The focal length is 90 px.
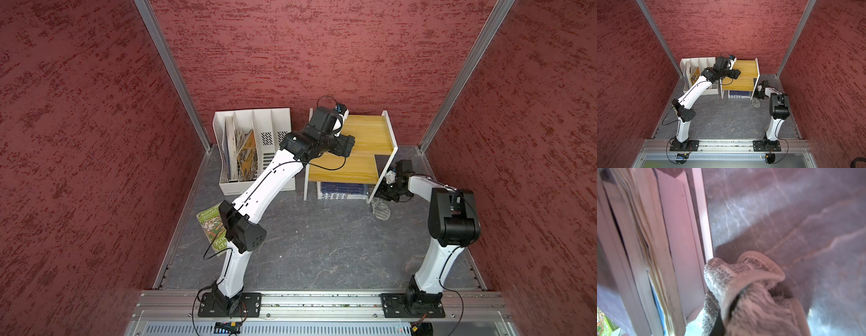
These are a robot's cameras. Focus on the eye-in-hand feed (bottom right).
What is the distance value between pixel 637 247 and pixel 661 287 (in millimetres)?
36

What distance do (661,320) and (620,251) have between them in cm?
6.5

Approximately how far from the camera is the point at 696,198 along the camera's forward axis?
0.367 feet

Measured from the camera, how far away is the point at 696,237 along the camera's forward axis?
0.117 metres

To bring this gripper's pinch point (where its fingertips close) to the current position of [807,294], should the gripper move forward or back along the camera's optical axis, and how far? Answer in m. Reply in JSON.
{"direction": "back", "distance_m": 0.017}

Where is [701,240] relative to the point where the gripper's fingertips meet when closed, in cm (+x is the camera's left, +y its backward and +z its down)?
(3.6, -2.3, -6.2)

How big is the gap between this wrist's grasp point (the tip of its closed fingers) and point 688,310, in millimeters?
46

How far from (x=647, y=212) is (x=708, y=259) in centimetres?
6.9

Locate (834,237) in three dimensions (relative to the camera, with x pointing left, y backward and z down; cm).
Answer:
(-7.4, -6.6, -0.8)

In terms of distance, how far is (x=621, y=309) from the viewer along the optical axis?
2.97 inches

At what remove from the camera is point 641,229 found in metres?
0.073

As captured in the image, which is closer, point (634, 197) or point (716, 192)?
point (634, 197)

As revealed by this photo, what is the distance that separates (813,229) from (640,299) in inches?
5.76

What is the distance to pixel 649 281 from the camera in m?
0.080

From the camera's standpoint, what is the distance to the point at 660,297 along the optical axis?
81 mm

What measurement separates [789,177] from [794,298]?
92 mm

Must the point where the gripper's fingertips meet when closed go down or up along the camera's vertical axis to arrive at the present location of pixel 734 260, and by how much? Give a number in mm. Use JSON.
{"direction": "up", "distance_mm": 40}

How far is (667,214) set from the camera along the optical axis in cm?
9.1

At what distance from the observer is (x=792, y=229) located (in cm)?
7.6

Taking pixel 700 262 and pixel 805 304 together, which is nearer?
pixel 805 304

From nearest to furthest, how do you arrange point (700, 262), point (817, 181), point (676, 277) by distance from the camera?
point (817, 181) < point (676, 277) < point (700, 262)

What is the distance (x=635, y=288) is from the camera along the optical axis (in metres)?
0.075

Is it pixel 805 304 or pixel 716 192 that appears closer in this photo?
pixel 805 304

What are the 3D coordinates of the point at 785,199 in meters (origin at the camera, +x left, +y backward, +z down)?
(-0.044, -0.075, -0.038)

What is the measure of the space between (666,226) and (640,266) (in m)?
0.037

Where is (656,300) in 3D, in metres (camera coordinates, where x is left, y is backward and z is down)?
(0.065, -0.084, 0.042)

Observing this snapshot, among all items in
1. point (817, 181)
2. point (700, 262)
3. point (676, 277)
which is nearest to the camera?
point (817, 181)
